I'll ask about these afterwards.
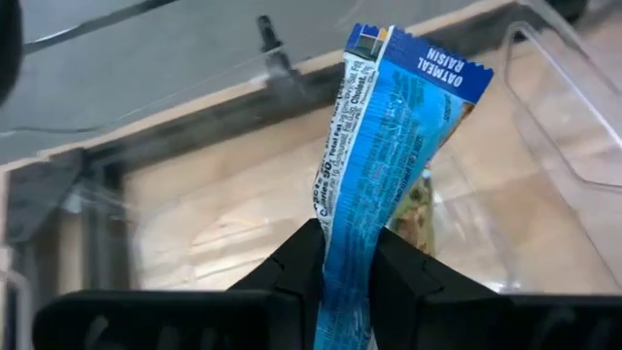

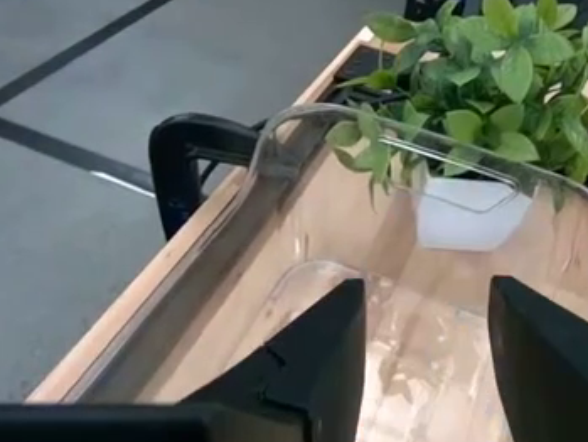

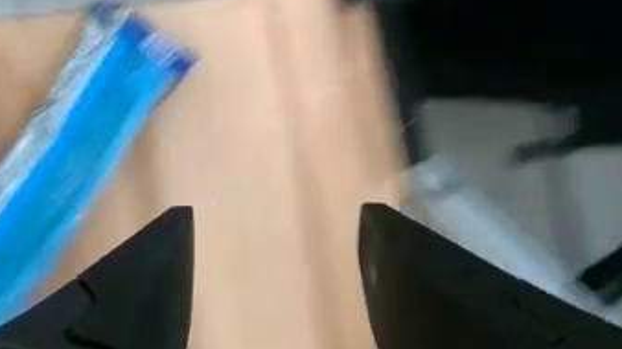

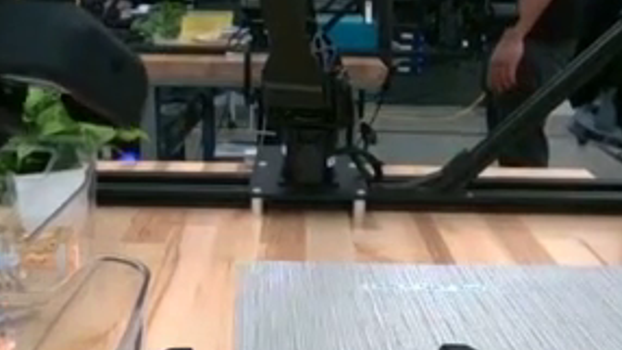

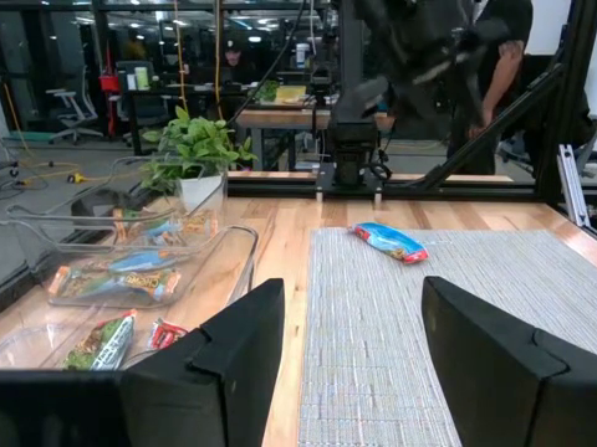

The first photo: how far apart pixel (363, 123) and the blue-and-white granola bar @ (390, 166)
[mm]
13
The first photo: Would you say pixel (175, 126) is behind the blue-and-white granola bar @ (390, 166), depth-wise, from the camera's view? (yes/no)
yes
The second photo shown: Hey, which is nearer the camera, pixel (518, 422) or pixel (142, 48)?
pixel (518, 422)
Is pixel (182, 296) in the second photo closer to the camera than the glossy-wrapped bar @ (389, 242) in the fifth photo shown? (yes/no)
yes
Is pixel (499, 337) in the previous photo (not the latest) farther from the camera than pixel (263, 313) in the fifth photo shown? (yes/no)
yes
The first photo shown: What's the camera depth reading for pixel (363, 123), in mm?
78
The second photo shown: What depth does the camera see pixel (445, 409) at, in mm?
273
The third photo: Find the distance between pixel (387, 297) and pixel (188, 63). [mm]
163
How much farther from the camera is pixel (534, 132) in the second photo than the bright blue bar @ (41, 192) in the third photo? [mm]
54
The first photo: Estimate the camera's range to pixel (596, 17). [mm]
225
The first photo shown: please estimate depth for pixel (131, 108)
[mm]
264
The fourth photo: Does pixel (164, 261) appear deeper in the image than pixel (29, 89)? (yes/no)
yes
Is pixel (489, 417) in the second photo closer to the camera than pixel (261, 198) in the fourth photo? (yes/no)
yes
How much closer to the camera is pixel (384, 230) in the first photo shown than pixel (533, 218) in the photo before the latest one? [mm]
662
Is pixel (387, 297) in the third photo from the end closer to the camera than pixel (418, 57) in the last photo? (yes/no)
yes
